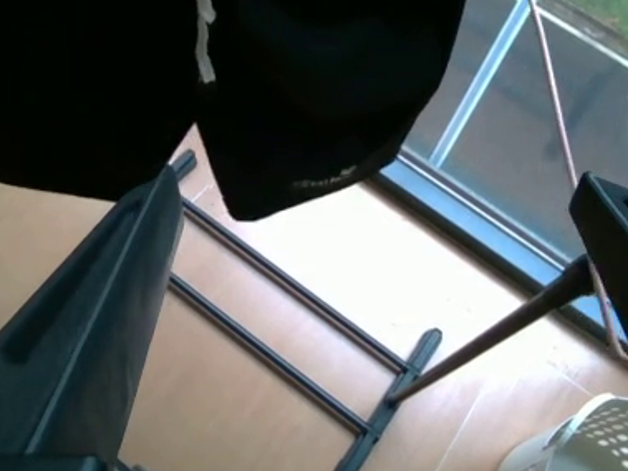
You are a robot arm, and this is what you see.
[request] Are the camera and the spot at pixel (x=254, y=324) separated by more than 2 m?
A: Yes
B: No
[reply] B
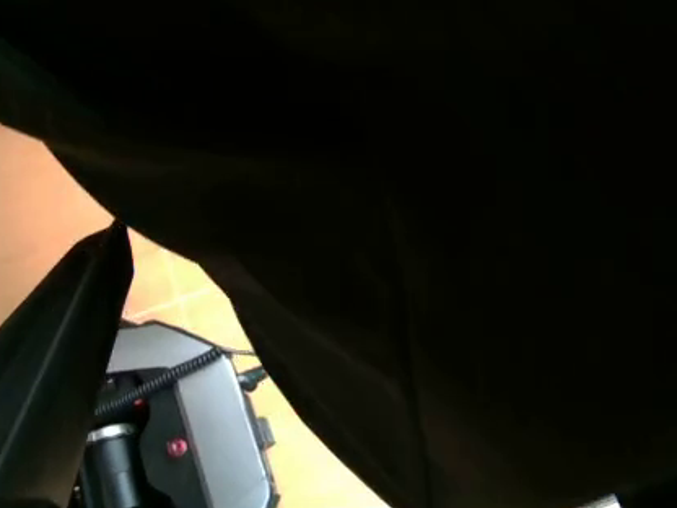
[request] Are the camera and the spot at pixel (x=155, y=258) separated by more than 2 m?
A: Yes
B: No
[reply] B
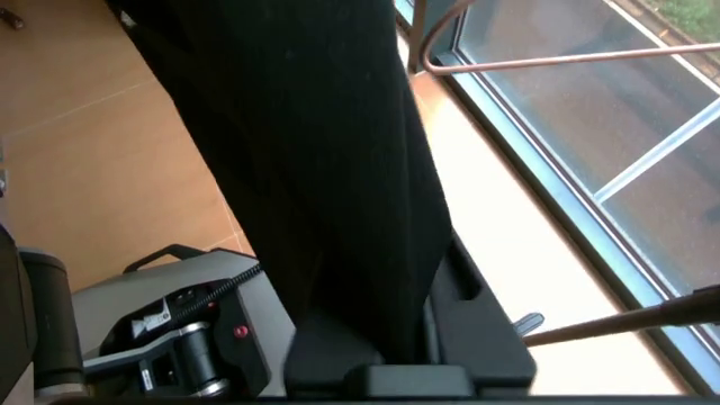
[request] Are the camera and the spot at pixel (x=467, y=223) separated by more than 0.5 m?
A: No
B: Yes
[reply] B
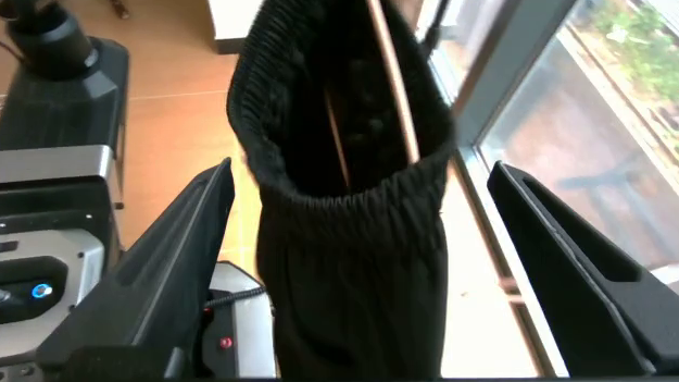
[request] Are the camera and the spot at pixel (x=212, y=109) separated by more than 0.81 m?
A: Yes
B: No
[reply] A
